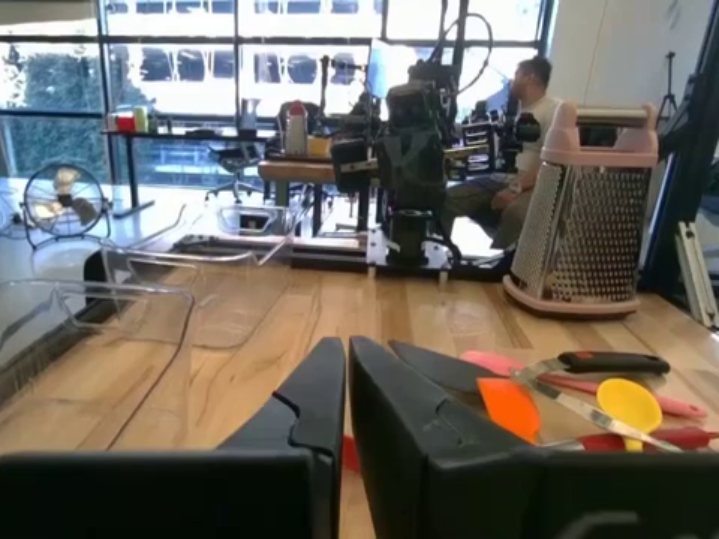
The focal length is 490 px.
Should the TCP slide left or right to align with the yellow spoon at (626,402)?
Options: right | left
right
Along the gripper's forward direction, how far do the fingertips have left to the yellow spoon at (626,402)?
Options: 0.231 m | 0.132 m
0.231 m
